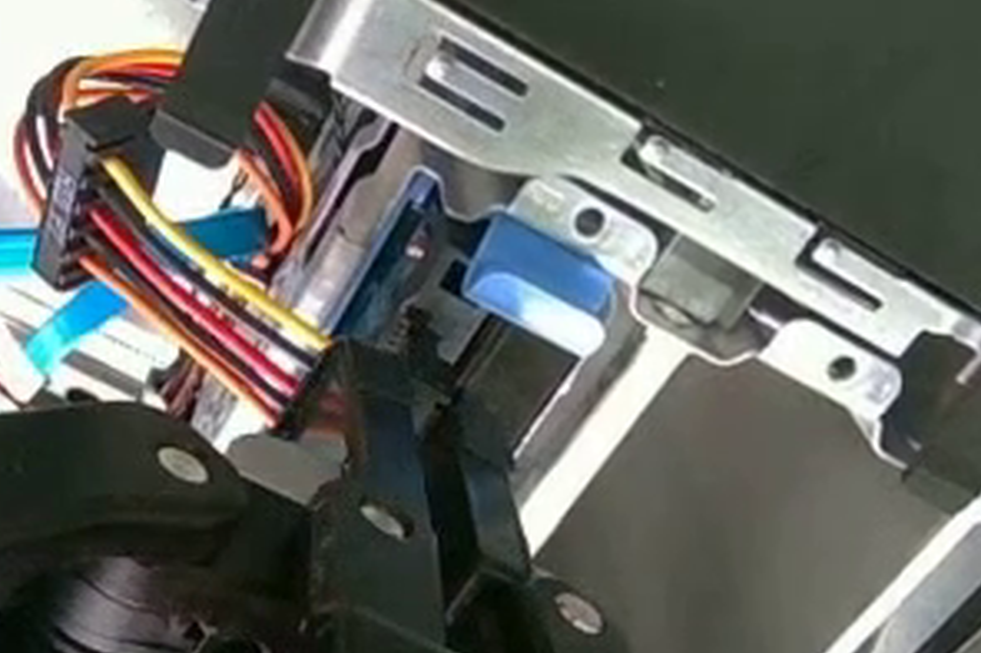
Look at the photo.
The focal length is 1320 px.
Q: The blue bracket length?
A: About 17 mm
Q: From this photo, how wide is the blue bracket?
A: About 10 mm
